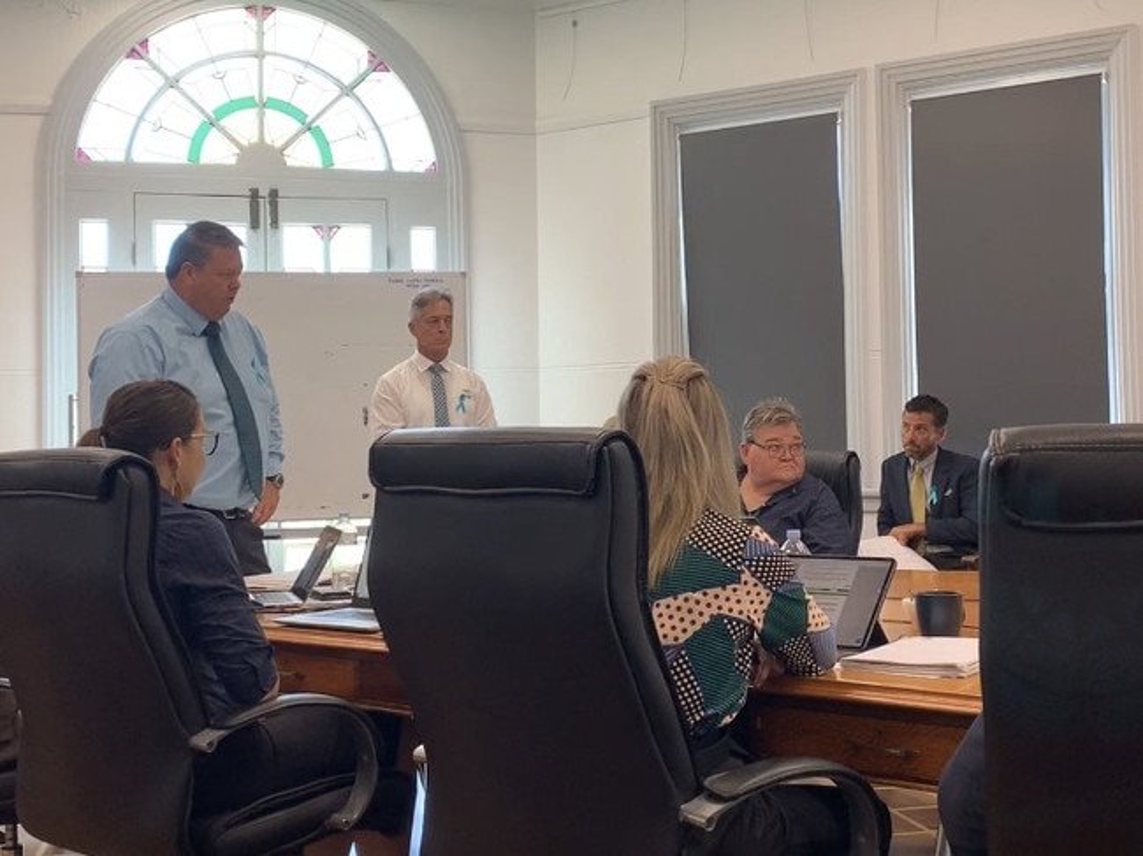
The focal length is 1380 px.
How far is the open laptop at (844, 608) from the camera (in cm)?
247.9
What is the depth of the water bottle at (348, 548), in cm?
336.0
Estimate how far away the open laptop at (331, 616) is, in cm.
281.2
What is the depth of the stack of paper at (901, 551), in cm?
404.7
